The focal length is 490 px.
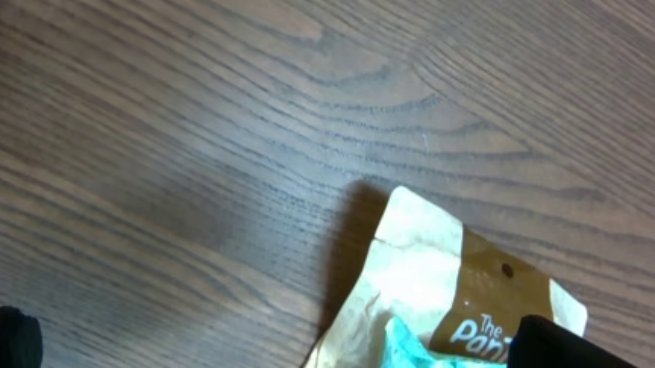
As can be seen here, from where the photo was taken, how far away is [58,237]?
21.3 centimetres

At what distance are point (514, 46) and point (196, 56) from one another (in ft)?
0.56

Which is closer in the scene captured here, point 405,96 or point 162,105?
point 162,105

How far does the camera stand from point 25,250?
20.9cm

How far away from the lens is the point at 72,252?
0.22 metres

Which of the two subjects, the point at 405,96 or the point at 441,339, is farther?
the point at 405,96

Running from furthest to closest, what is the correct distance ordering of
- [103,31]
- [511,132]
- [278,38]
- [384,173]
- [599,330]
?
[599,330]
[511,132]
[384,173]
[278,38]
[103,31]

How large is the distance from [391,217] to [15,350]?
0.17 metres

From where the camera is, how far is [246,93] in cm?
23.4

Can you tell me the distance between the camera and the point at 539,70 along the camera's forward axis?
281 mm

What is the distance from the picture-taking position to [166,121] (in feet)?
0.73

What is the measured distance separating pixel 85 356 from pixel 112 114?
0.11m

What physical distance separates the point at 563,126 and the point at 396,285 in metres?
0.14

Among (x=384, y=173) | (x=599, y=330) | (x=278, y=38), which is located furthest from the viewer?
(x=599, y=330)

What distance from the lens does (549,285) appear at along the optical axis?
278mm

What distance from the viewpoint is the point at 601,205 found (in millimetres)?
299

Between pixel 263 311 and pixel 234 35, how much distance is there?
13.6 cm

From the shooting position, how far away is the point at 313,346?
25.4 cm

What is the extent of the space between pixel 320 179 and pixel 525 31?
5.49 inches

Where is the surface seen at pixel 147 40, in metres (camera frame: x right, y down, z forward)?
(-0.084, -0.067, 0.218)

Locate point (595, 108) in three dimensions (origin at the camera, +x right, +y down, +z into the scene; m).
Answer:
(0.149, -0.043, 0.293)

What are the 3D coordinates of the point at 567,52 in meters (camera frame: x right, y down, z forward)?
(0.131, -0.073, 0.285)

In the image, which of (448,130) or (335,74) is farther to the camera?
(448,130)
